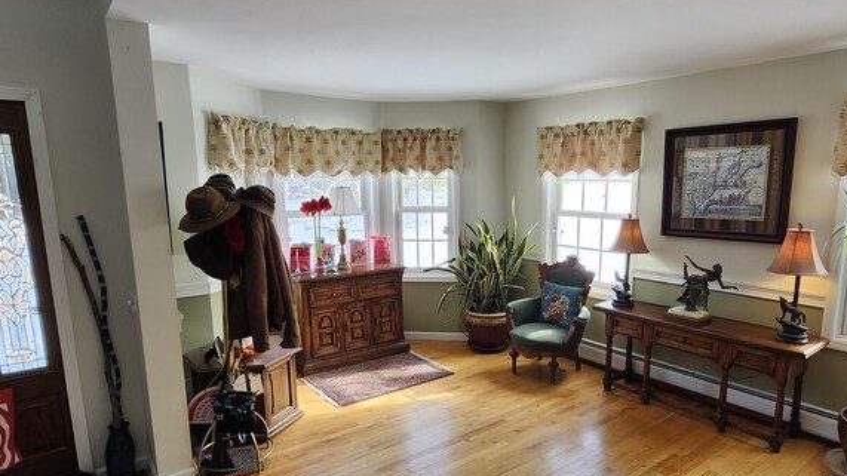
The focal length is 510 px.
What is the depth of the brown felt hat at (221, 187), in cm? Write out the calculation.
Opposite edges: (207, 179), (234, 199)
Real size ≈ 17.4 cm
Apparent size = √((234 - 207)² + (199 - 179)²) = 34 px
Distance = focal length · real size / apparent size = 510 · 17.4 / 34 = 261.0 cm
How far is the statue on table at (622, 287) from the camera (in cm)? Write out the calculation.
Opposite edges: (617, 271), (622, 306)
Real size ≈ 27.2 cm
Apparent size = √((622 - 617)² + (306 - 271)²) = 35 px
Distance = focal length · real size / apparent size = 510 · 27.2 / 35 = 396.3 cm
